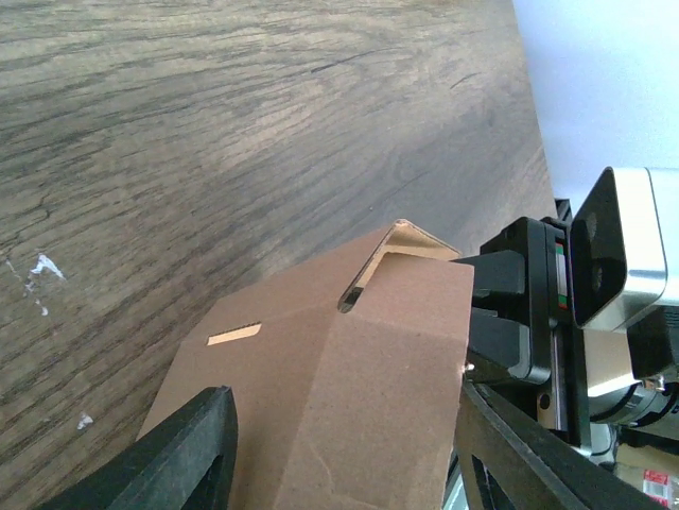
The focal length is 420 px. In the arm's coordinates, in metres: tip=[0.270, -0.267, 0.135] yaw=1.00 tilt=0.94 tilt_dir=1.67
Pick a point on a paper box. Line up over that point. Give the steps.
Paper box: pixel (341, 353)
Going straight down, the gripper lands at: (346, 410)
Offset right in the picture ≈ -0.002 m
Offset up in the picture ≈ 0.013 m
Picture right, in the arm's axes = (cos(yaw), sin(yaw)) = (cos(1.00), sin(1.00)) = (0.540, 0.841)
Picture up, in the arm's axes = (-sin(yaw), cos(yaw)) = (-0.841, 0.540)
Move = offset right * picture right + offset up * picture up = -0.002 * (0.540, 0.841) + 0.013 * (-0.841, 0.540) = (-0.012, 0.005) m
New position = tip + move = (0.270, -0.267) + (-0.012, 0.005) = (0.258, -0.262) m
Length of the move = sqrt((-0.012)^2 + 0.005^2) = 0.013 m
Lined up before moving (within 0.02 m)? 0.013 < 0.02, so yes
